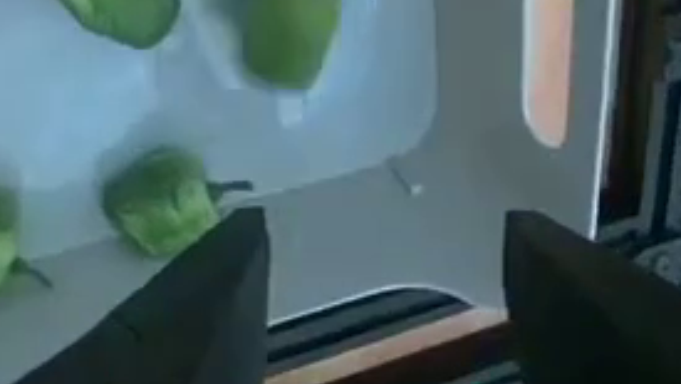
Not the pixel distance, the real one: how far is the surface at <543, 169> from the surface at <229, 268>? Reply in plain English.

Estimated: 15.3 centimetres.

Relative to the camera, is the surface at <464, 60> farther off than the surface at <630, 236>? (yes/no)

No.

How far is the surface at <575, 333> located from the surface at <511, 278>? Reply in plain English.

About 1.8 centimetres, straight-line.

What's the distance between the surface at <464, 60> and the surface at <642, 179>? Reply in plain English.

It's about 9.8 centimetres.

What's the distance to the surface at <575, 333> from the camera position? Reply in plain English.

8.6 centimetres.

